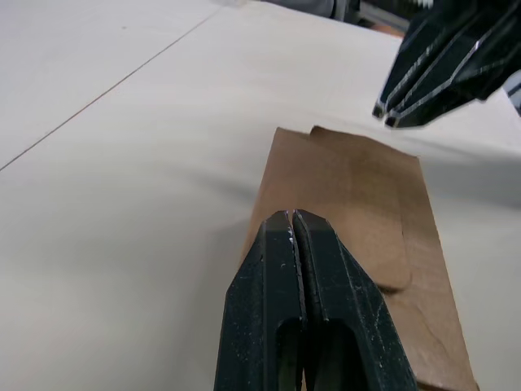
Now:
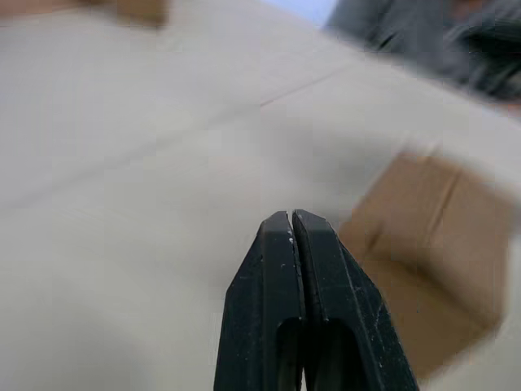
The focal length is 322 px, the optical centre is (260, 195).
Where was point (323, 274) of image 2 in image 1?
on the gripper
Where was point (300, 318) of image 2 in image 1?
on the gripper
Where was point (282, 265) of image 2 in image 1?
on the gripper
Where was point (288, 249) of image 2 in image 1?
on the gripper
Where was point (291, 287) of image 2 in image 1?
on the gripper
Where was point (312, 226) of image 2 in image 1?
on the gripper
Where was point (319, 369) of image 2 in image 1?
on the gripper
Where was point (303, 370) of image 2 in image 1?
on the gripper
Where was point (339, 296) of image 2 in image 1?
on the gripper
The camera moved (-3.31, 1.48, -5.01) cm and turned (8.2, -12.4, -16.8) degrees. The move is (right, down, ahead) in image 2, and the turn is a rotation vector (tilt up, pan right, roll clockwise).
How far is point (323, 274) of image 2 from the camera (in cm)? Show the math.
Match in image 1: it moves with the camera, so can't triangulate
Depth ≈ 6.4 cm
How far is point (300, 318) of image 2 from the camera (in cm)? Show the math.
Match in image 1: it moves with the camera, so can't triangulate
Depth ≈ 5.7 cm
